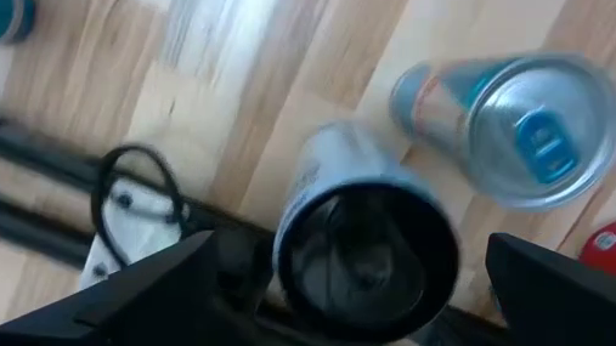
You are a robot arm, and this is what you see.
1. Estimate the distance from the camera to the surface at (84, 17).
Around 24.6 centimeters
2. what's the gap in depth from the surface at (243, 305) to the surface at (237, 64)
Around 3.8 centimeters
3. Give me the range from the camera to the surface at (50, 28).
Around 24.8 centimeters
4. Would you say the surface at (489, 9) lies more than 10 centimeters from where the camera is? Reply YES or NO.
YES
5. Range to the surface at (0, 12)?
Around 22.2 centimeters
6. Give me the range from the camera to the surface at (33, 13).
Around 24.4 centimeters
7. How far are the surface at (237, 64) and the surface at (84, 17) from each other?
Around 9.8 centimeters
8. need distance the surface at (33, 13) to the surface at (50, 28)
Around 1.2 centimeters
